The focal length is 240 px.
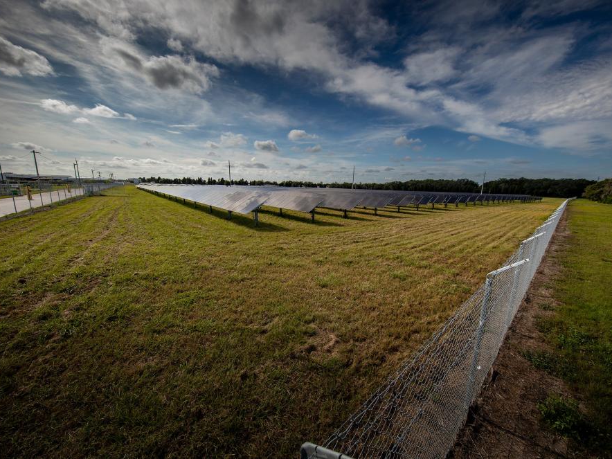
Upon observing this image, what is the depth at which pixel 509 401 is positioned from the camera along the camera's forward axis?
384cm

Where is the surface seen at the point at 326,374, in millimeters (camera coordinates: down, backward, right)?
(2540, -4190, 352)

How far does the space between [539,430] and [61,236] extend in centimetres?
1912

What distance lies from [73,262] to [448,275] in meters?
14.1

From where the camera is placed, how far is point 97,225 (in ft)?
52.4

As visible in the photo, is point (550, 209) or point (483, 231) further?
point (550, 209)

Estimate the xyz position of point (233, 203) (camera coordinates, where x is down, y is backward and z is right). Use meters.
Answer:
(-2.06, -19.39, -5.94)

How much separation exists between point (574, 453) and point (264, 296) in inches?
233

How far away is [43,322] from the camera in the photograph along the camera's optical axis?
17.5 ft

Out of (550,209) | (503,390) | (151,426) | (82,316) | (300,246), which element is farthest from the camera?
(550,209)

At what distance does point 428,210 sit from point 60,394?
122 feet

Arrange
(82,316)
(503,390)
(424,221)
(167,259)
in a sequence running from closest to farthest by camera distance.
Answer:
(503,390), (82,316), (167,259), (424,221)

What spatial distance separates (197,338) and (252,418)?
7.20 feet

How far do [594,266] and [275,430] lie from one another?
14070 millimetres

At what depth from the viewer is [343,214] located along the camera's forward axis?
24.0m

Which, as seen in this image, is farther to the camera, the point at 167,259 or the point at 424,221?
the point at 424,221

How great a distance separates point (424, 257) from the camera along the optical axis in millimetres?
10723

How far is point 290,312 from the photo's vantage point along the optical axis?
6.00 metres

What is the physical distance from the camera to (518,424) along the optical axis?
3.47 metres

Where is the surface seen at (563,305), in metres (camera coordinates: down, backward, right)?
(2.14, -6.86, 7.20)

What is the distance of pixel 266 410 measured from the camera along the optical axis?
3.49 metres

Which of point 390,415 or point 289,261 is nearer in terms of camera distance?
point 390,415

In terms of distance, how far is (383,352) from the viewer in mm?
4738
